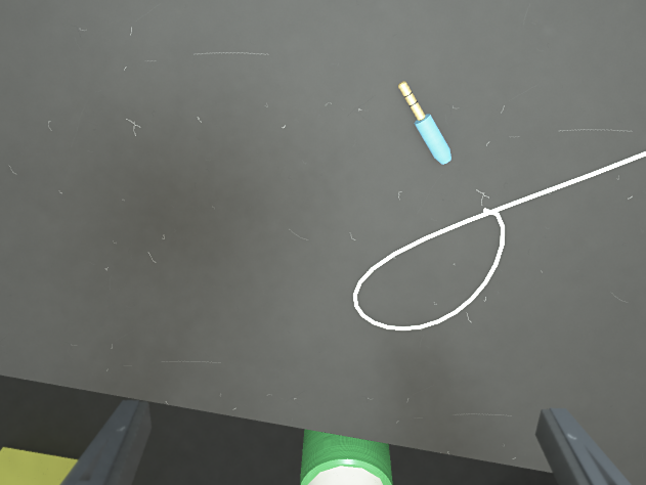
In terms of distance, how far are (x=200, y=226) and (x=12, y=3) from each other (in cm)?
20.1

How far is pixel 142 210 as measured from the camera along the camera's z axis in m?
0.466

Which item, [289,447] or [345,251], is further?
[289,447]

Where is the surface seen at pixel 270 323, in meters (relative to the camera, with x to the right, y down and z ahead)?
(-0.045, 0.070, 0.506)

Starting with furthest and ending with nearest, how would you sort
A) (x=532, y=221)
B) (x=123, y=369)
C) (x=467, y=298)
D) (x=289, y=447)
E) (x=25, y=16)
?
(x=289, y=447)
(x=123, y=369)
(x=467, y=298)
(x=532, y=221)
(x=25, y=16)

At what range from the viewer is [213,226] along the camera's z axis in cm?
47.0

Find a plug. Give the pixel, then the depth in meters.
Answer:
(427,127), 0.420 meters

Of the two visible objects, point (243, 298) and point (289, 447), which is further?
point (289, 447)

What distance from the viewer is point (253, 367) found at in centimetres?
52.5

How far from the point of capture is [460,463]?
1.456m

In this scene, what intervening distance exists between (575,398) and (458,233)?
0.199 meters

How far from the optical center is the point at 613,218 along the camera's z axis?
45.7 centimetres

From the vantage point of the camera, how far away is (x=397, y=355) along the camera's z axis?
0.516m

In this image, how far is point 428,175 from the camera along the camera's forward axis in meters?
0.448

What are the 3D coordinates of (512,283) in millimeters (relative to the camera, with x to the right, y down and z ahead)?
(155, 34, 483)

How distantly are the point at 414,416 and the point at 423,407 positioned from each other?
13 mm

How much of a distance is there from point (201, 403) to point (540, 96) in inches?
15.26

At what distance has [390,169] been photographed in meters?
0.446
